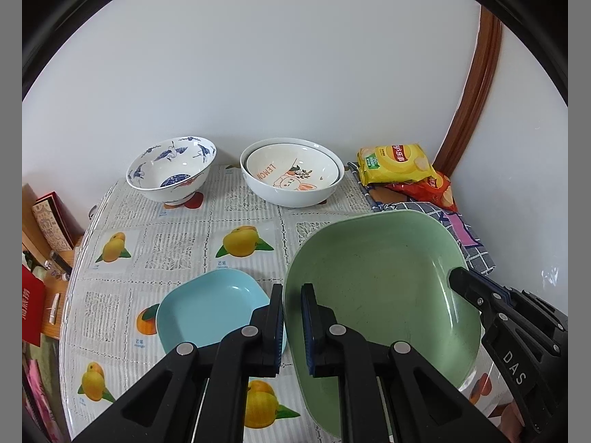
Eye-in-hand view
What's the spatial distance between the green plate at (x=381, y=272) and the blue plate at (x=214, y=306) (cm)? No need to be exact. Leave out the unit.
20

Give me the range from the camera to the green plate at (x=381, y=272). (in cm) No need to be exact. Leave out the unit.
14

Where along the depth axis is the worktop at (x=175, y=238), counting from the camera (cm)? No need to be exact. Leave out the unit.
31

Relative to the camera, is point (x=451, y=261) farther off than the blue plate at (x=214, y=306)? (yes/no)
No.

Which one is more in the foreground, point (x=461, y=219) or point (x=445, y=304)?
point (x=445, y=304)

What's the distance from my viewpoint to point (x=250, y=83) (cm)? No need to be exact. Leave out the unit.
33

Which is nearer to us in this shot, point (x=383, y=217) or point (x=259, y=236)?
point (x=383, y=217)

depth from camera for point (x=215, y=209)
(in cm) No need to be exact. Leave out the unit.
36

